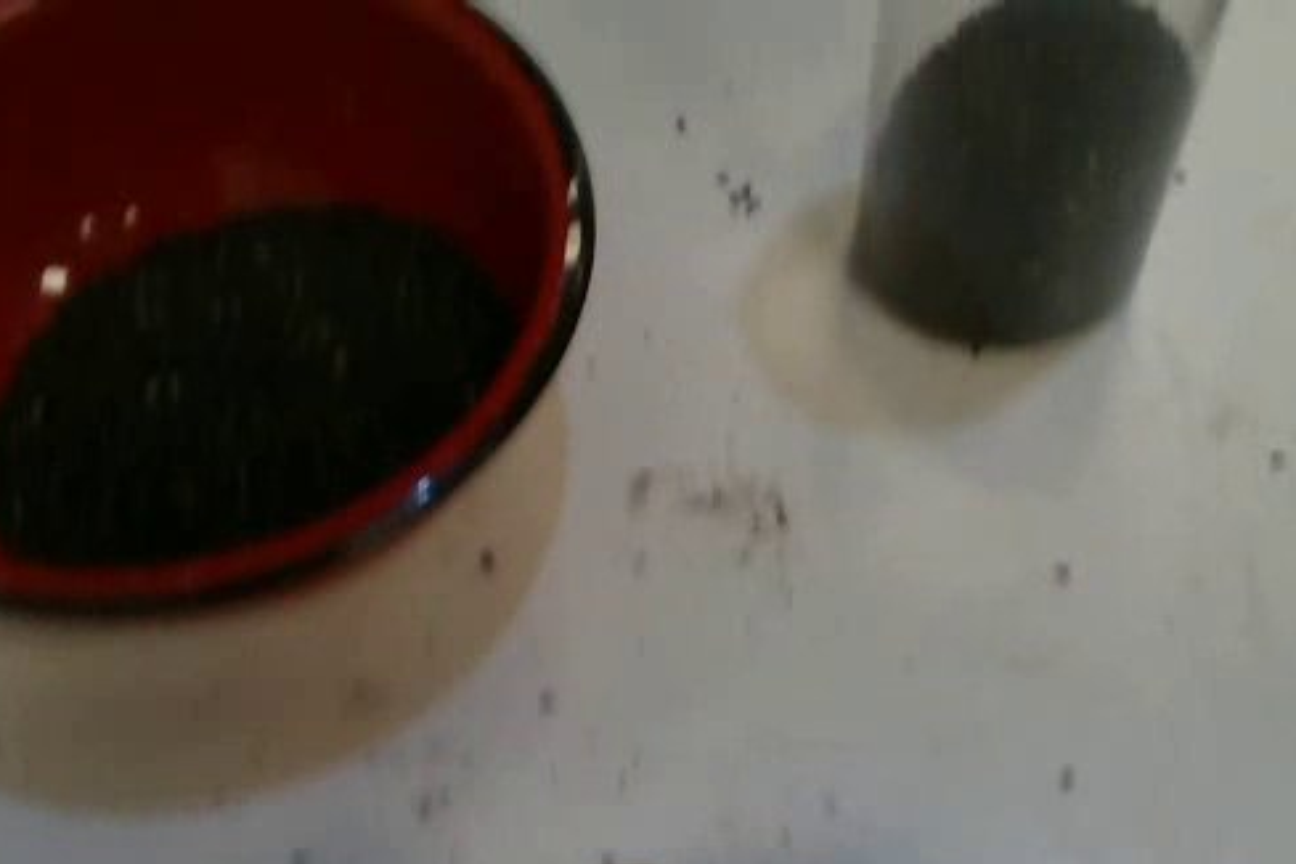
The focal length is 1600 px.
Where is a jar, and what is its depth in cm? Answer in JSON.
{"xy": [1024, 157], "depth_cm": 31.7}
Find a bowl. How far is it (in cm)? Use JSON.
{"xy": [205, 290], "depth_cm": 36.3}
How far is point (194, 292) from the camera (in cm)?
36.3
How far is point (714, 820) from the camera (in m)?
0.309
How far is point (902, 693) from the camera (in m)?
0.320
